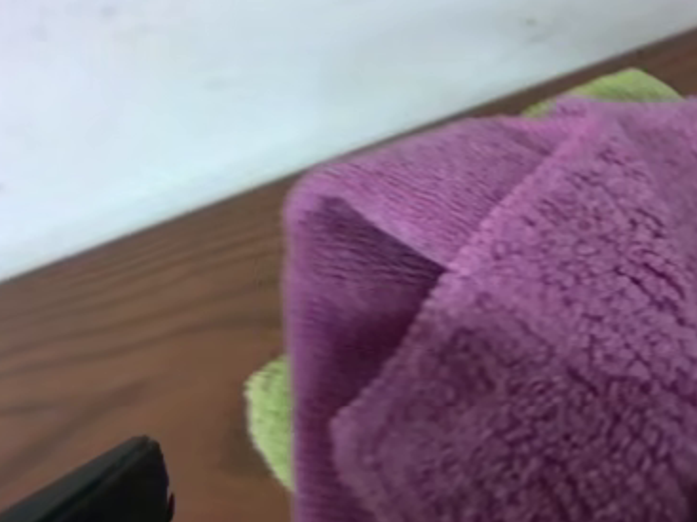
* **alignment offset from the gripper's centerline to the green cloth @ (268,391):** 4.1 centimeters left, 2.4 centimeters down
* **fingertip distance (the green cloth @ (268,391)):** 7.2 centimeters
